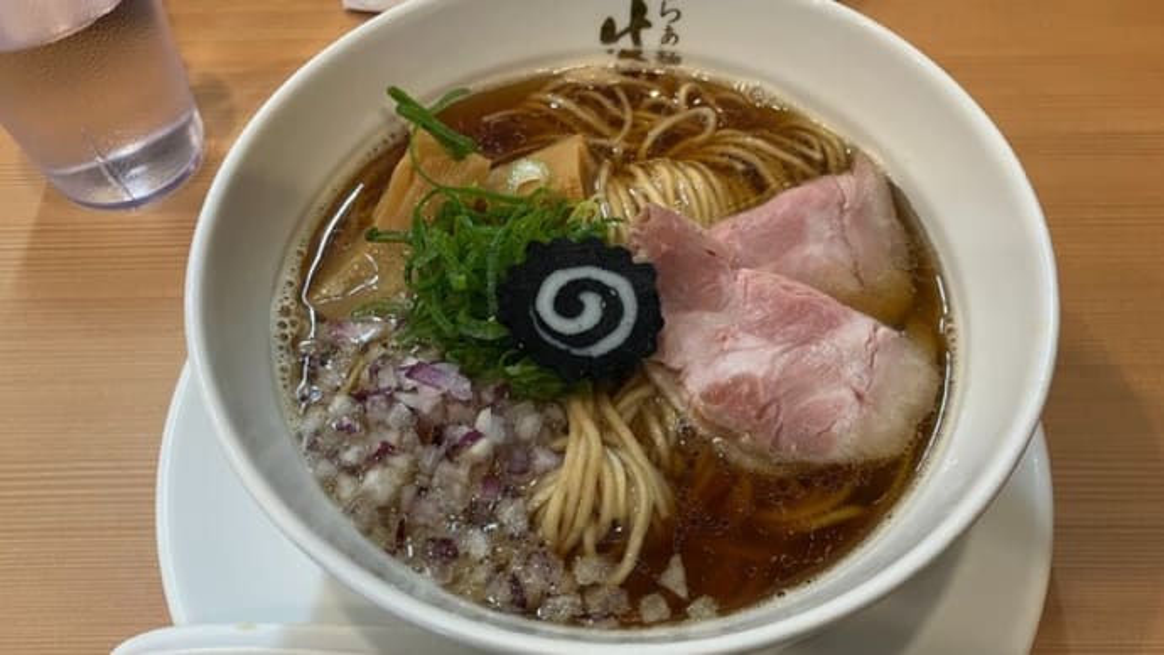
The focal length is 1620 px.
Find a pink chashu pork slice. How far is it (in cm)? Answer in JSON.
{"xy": [780, 355], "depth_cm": 38.2}
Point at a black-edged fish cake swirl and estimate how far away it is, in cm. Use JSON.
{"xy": [582, 308], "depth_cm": 37.1}
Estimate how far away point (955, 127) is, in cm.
37.6
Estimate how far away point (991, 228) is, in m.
0.368
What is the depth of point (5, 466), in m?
0.424
